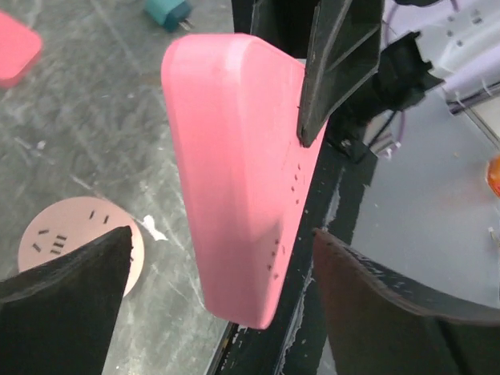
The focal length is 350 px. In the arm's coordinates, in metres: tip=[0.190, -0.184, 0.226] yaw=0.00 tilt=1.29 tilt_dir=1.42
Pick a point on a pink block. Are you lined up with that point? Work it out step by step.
Pink block: pixel (230, 78)
Spot straight below the gripper: (221, 235)
Error right in the picture: about -0.024 m (measured in the arm's xy plane; from this camera angle, the point appears right of the landing spot)
Error up in the picture: about 0.035 m
Picture right, in the arm's axes = (cos(yaw), sin(yaw)) = (cos(0.00), sin(0.00)) = (1.000, 0.000)
Picture up, in the arm's axes = (-sin(yaw), cos(yaw)) = (0.000, 1.000)
Move = error right * picture right + error up * picture up = -0.024 * (1.000, 0.000) + 0.035 * (0.000, 1.000) = (-0.024, 0.035) m
Goal = tip + move = (0.190, -0.184) + (-0.024, 0.035) = (0.166, -0.149) m
Distance to move = sqrt((-0.024)^2 + 0.035^2) = 0.042 m
Lined up (within 0.02 m)? 0.042 >= 0.02, so no
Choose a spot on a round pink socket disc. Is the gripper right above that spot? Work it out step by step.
Round pink socket disc: pixel (82, 216)
Spot straight below the gripper: (221, 235)
Error right in the picture: about -0.046 m
Error up in the picture: about 0.051 m
Picture right, in the arm's axes = (cos(yaw), sin(yaw)) = (cos(0.00), sin(0.00)) = (1.000, 0.000)
Picture up, in the arm's axes = (-sin(yaw), cos(yaw)) = (0.000, 1.000)
Move = error right * picture right + error up * picture up = -0.046 * (1.000, 0.000) + 0.051 * (0.000, 1.000) = (-0.046, 0.051) m
Goal = tip + move = (0.190, -0.184) + (-0.046, 0.051) = (0.144, -0.133) m
Distance to move = sqrt((-0.046)^2 + 0.051^2) = 0.069 m
Lined up (within 0.02 m)? 0.069 >= 0.02, so no
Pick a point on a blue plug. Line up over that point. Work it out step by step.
Blue plug: pixel (164, 16)
Spot straight below the gripper: (221, 235)
Error right in the picture: about 0.005 m (measured in the arm's xy plane; from this camera angle, the point appears left of the landing spot)
Error up in the picture: about 0.315 m
Picture right, in the arm's axes = (cos(yaw), sin(yaw)) = (cos(0.00), sin(0.00)) = (1.000, 0.000)
Picture up, in the arm's axes = (-sin(yaw), cos(yaw)) = (0.000, 1.000)
Move = error right * picture right + error up * picture up = 0.005 * (1.000, 0.000) + 0.315 * (0.000, 1.000) = (0.005, 0.315) m
Goal = tip + move = (0.190, -0.184) + (0.005, 0.315) = (0.195, 0.131) m
Distance to move = sqrt(0.005^2 + 0.315^2) = 0.315 m
Lined up already (within 0.02 m)? 0.315 >= 0.02, so no
